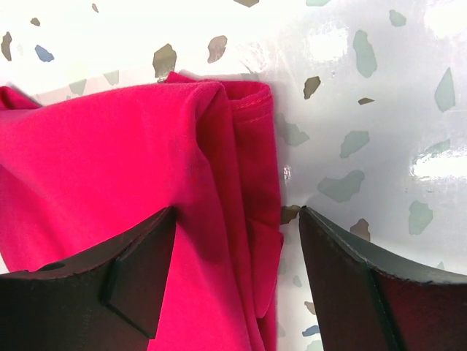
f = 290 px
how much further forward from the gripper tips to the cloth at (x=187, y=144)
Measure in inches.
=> 0.2 inches
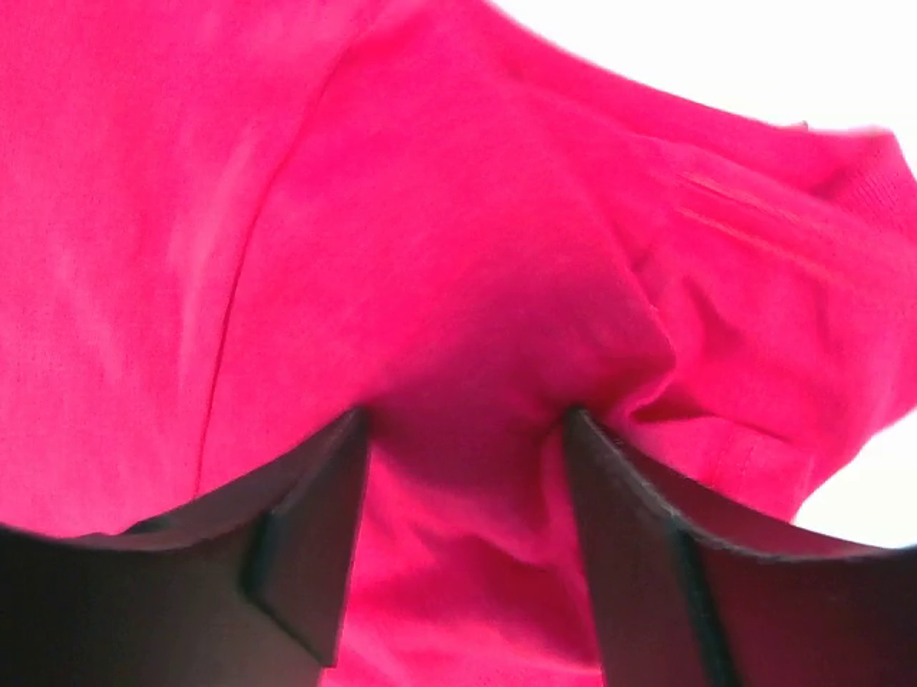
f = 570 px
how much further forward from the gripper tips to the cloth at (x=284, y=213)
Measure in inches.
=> 1.3 inches
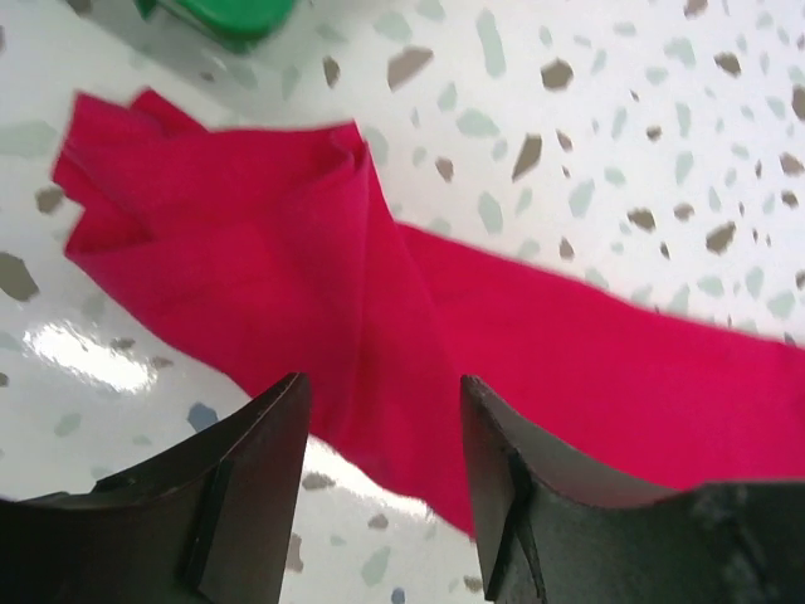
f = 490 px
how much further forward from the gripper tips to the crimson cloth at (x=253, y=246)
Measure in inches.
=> 2.6 inches
